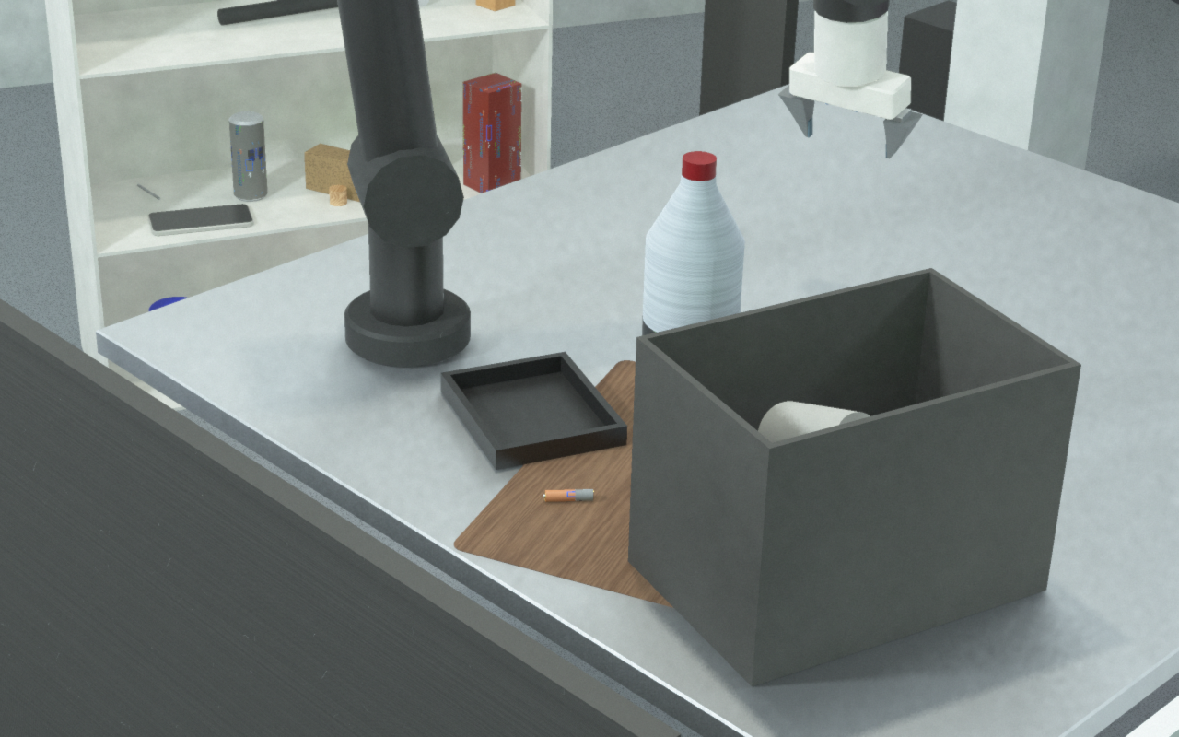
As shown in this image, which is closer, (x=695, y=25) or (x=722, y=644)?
(x=722, y=644)

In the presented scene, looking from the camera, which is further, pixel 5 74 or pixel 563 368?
pixel 5 74

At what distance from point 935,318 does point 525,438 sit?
0.411m

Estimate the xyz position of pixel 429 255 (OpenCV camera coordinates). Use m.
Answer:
(-0.161, -0.113, 2.083)

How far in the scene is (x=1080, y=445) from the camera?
1.998 m

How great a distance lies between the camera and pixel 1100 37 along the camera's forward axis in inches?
129.31

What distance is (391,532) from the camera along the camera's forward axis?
6.137 ft

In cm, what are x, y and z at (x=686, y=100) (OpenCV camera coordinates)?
(21.0, -57.8, 447.2)

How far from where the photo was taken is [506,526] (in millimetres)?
1846

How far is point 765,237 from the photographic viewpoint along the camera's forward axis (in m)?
2.403

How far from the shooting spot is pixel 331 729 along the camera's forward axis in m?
1.450

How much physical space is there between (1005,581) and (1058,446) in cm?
12.8

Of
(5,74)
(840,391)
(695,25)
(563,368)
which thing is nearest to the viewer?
(840,391)

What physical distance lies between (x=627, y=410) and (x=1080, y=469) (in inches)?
17.22

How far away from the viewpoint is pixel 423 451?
6.426ft

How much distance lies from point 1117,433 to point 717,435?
0.584 metres

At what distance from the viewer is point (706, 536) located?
1662 mm
